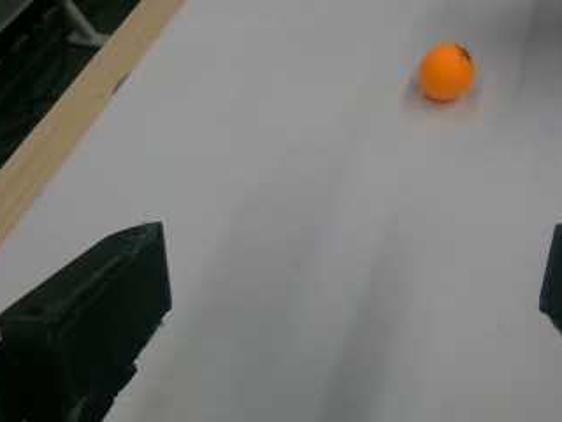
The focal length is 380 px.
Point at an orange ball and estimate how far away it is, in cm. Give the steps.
Pixel: (446, 65)
Edge pixels: (422, 60), (469, 83)
Apparent span = sqrt((469 - 422)^2 + (83 - 60)^2) = 52 px
Actual span: about 3.8 cm
Depth = focal length * actual span / apparent span = 380 * 3.8 / 52 = 27.8 cm
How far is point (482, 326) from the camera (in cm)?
22.2
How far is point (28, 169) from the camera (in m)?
0.386
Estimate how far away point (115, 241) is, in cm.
7.8
